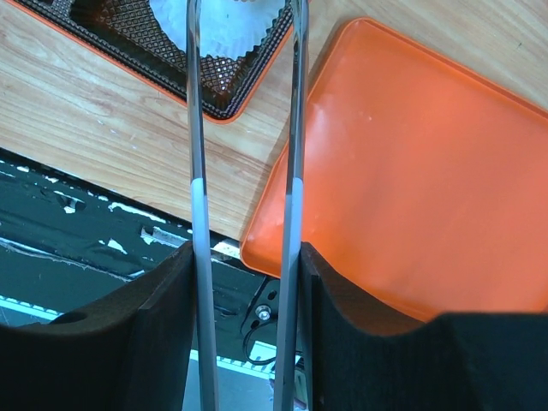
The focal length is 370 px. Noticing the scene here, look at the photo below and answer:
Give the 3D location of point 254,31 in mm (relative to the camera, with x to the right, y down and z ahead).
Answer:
(-12, -105, 220)

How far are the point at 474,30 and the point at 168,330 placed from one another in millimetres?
282

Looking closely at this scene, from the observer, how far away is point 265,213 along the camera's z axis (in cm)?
29.7

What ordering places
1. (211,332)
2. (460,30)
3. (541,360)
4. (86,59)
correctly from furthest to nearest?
(460,30) → (86,59) → (211,332) → (541,360)

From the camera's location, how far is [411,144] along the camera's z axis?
11.34 inches

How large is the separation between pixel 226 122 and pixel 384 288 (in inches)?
8.81

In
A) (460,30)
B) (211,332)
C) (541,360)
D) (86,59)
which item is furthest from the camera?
(460,30)

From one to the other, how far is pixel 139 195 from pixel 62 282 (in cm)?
10.3

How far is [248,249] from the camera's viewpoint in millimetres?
309

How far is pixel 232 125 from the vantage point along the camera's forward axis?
266 millimetres

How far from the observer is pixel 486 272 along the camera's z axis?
0.351 meters

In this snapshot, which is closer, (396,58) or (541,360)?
(541,360)

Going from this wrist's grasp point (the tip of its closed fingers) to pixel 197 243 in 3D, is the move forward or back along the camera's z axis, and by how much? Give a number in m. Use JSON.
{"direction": "back", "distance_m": 0.022}

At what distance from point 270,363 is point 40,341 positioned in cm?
34.9

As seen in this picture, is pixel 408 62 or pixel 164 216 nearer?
pixel 408 62

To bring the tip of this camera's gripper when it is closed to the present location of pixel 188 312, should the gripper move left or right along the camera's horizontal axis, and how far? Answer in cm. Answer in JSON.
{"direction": "left", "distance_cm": 1.9}

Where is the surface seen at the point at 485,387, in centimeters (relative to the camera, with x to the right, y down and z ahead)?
(1.8, 1.6, 3.2)

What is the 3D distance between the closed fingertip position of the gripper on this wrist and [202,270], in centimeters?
2.7

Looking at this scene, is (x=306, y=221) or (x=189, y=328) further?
(x=306, y=221)

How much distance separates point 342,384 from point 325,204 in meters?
0.234

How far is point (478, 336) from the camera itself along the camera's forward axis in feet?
0.110

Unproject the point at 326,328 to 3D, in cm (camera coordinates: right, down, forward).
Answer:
(1.2, 2.9, 8.6)

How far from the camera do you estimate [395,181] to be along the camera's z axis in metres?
0.299

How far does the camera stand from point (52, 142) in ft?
0.836

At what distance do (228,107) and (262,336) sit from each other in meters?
0.220

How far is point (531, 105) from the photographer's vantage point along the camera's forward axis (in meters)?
0.287

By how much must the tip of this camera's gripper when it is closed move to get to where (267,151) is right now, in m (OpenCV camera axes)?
(0.005, -0.059, 0.128)
